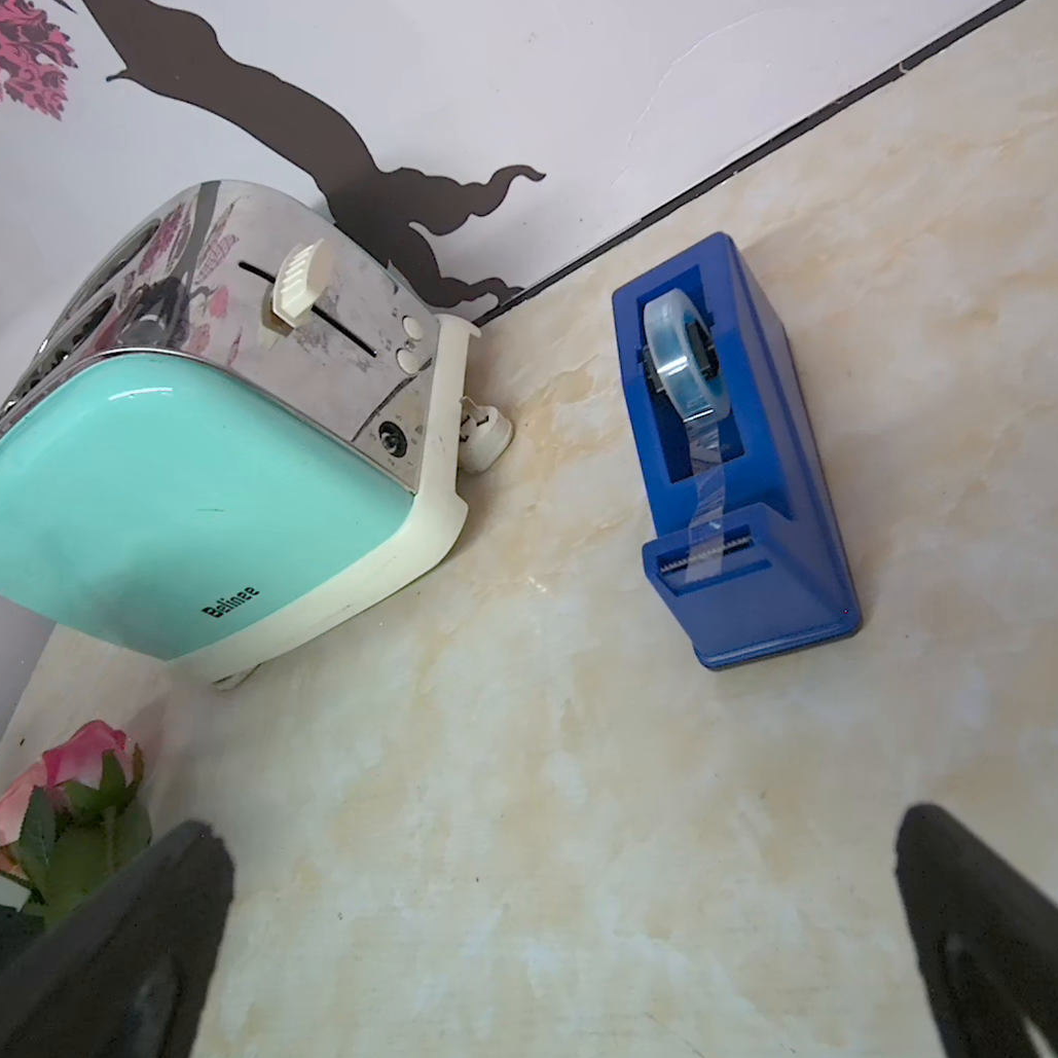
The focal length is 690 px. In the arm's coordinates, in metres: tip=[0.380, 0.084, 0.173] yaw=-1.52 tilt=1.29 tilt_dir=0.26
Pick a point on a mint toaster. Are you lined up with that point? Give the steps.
Mint toaster: at (197, 509)
Going straight down, the gripper lands at: (906, 1010)
Offset right in the picture ≈ -0.240 m
Offset up in the picture ≈ 0.186 m
Picture right, in the arm's axes = (cos(yaw), sin(yaw)) = (cos(-1.52), sin(-1.52)) = (0.051, -0.999)
Picture up, in the arm's axes = (-sin(yaw), cos(yaw)) = (0.999, 0.051)
Move = offset right × picture right + offset up × picture up = -0.240 × (0.051, -0.999) + 0.186 × (0.999, 0.051) = (0.174, 0.249) m
New position = tip + move = (0.380, 0.084) + (0.174, 0.249) = (0.554, 0.333) m
Distance to move = √(0.174² + 0.249²) = 0.304 m
Lined up (within 0.02 m)? 0.304 ≥ 0.02, so no
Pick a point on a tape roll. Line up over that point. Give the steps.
Tape roll: at (682, 353)
Going straight down, the gripper lands at: (906, 1010)
Offset right in the picture ≈ 0.001 m
Offset up in the picture ≈ 0.175 m
Picture right, in the arm's axes = (cos(yaw), sin(yaw)) = (cos(-1.52), sin(-1.52)) = (0.051, -0.999)
Picture up, in the arm's axes = (-sin(yaw), cos(yaw)) = (0.999, 0.051)
Move = offset right × picture right + offset up × picture up = 0.001 × (0.051, -0.999) + 0.175 × (0.999, 0.051) = (0.175, 0.008) m
New position = tip + move = (0.380, 0.084) + (0.175, 0.008) = (0.555, 0.092) m
Distance to move = √(0.175² + 0.008²) = 0.175 m
Lined up to begin with (within 0.02 m)? 0.175 ≥ 0.02, so no
